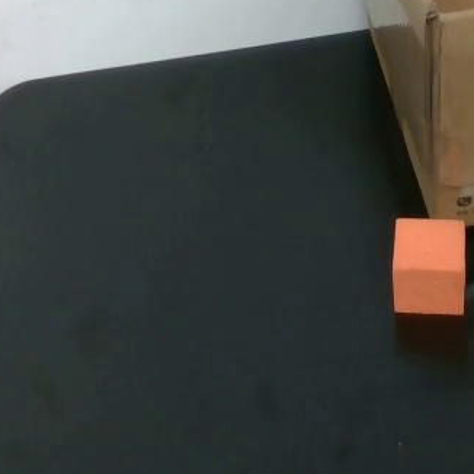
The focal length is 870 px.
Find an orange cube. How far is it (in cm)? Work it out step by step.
Location: (429, 265)
Edge pixels: (429, 220), (429, 314)
Apparent size = 314 - 220 = 94 px
Physical size: about 5.0 cm
Depth = focal length * physical size / apparent size = 870 * 5.0 / 94 = 46.3 cm
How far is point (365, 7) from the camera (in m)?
0.668
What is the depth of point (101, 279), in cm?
51.0
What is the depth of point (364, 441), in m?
0.419
